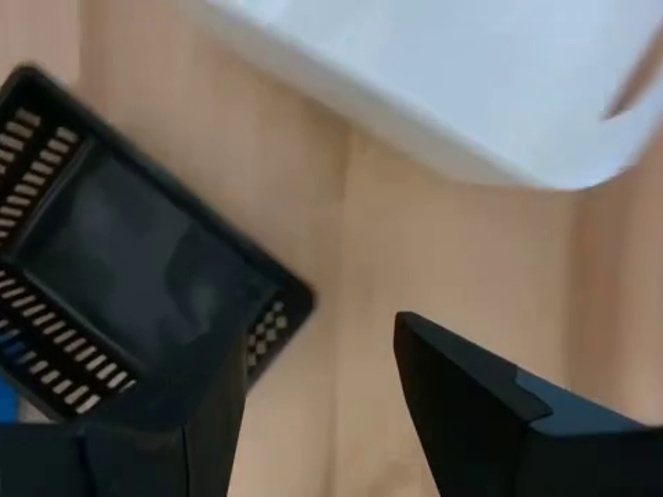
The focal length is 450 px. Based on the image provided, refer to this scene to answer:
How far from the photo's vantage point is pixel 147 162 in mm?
173

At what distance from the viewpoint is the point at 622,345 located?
0.772ft

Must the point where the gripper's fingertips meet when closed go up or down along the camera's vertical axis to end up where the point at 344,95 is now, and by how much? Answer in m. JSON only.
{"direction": "up", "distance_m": 0.080}

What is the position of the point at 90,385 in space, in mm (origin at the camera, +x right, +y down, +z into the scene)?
(-113, 65, 201)

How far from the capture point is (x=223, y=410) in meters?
0.08

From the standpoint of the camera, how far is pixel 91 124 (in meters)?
0.17

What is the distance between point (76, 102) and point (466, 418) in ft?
0.59

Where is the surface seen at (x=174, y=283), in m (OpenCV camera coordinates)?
(-0.081, 0.018, 0.226)

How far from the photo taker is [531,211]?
0.760 ft

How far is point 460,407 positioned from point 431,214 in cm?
16.1

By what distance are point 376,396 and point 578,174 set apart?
0.14 meters

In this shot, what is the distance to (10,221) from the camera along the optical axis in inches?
8.40

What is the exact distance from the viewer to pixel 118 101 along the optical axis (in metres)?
0.22

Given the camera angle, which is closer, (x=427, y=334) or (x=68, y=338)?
(x=427, y=334)

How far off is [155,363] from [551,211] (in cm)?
21.4

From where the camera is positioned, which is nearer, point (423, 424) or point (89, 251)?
point (423, 424)

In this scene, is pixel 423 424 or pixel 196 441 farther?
pixel 423 424

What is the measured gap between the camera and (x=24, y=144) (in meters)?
0.19

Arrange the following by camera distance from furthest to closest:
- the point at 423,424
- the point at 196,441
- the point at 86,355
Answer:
the point at 86,355
the point at 423,424
the point at 196,441

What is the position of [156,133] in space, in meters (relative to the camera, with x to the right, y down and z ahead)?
(-0.090, -0.059, 0.225)

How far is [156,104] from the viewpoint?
225 millimetres

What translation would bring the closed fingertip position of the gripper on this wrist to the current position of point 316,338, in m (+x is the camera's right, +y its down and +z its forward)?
(-0.007, 0.027, 0.122)

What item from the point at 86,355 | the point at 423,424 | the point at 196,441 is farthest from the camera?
the point at 86,355

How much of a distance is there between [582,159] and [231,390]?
13.8 centimetres

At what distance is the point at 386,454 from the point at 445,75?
0.19 meters

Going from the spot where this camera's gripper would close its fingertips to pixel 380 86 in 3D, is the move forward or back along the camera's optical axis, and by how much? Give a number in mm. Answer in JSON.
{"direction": "forward", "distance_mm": 35}

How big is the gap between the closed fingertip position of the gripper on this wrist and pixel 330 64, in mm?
86
